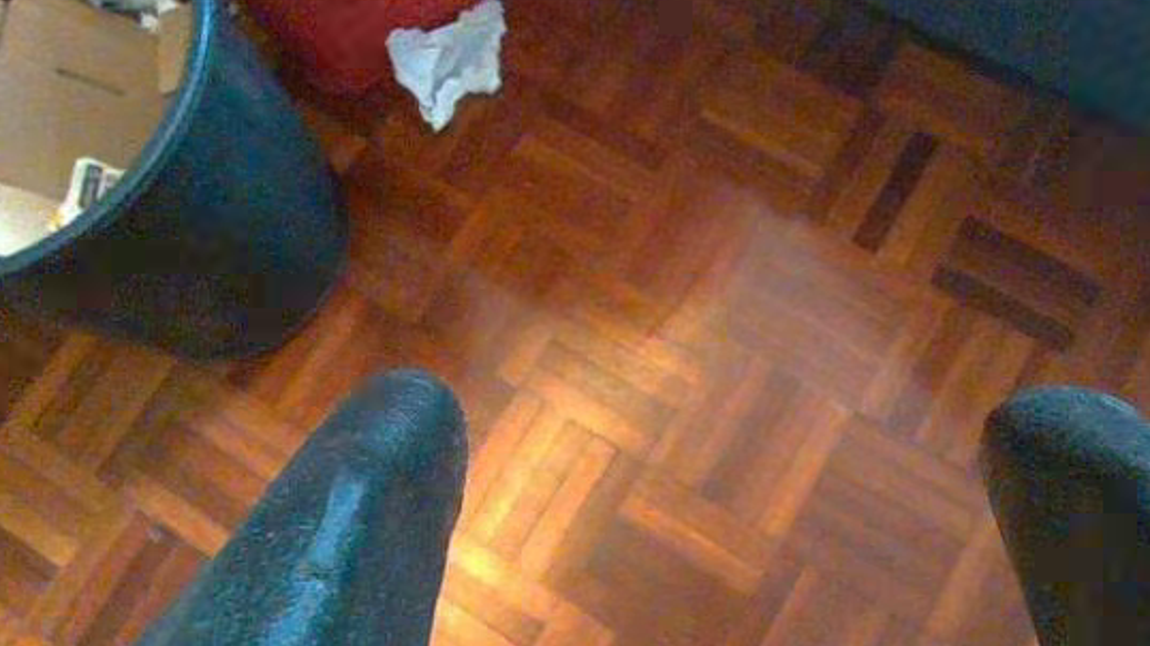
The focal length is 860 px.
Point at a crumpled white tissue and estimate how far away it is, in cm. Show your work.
Pixel: (449, 60)
Edge pixels: (400, 86), (501, 50)
Span in the image = √((501 - 400)² + (86 - 50)²) = 107 px
Physical span ≈ 9.7 cm
Depth = focal length · physical span / span in the image = 860 · 9.7 / 107 = 78.0 cm
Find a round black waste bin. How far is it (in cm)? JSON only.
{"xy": [167, 182], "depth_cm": 46.7}
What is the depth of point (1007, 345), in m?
0.700
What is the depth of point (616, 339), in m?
0.721
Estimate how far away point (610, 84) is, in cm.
78.2
